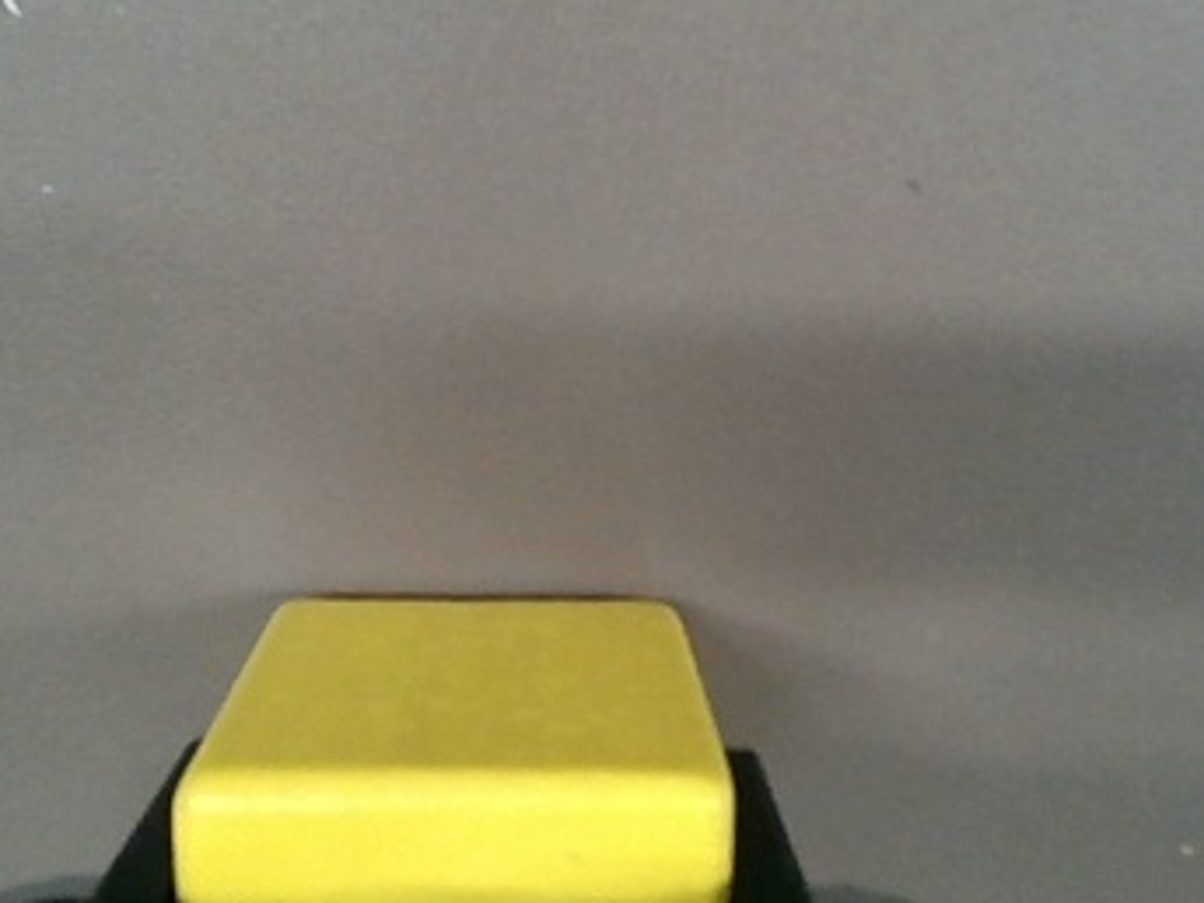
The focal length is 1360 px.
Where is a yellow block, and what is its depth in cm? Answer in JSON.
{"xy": [460, 806], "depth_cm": 11.9}
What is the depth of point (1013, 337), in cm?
16.1
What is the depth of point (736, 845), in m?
0.133
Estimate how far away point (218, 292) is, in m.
0.162
